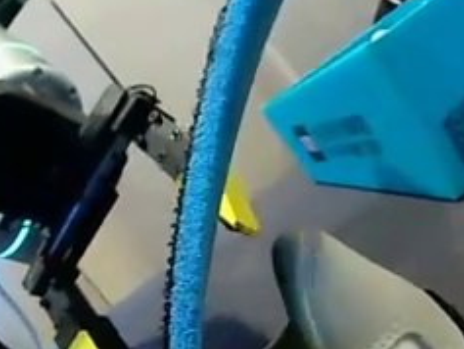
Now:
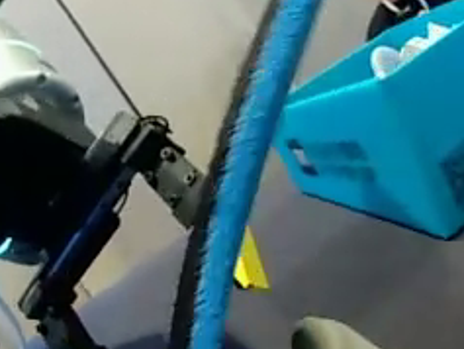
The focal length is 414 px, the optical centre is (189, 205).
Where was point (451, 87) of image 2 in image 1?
[443, 48]
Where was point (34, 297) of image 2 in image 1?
[37, 271]
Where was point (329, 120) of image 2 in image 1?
[330, 97]
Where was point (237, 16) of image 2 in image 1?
hidden
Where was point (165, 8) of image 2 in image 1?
[171, 20]
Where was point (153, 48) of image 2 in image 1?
[162, 59]
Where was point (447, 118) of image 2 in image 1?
[442, 78]
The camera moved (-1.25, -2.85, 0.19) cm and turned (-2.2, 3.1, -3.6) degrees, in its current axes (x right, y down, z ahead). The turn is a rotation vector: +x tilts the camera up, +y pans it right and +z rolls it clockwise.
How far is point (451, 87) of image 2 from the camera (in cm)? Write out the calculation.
In image 1: (443, 48)
Lens distortion: too large to triangulate
Depth ≈ 26.5 cm
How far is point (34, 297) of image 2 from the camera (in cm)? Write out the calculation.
In image 1: (37, 271)
Lens distortion: too large to triangulate
Depth ≈ 22.7 cm
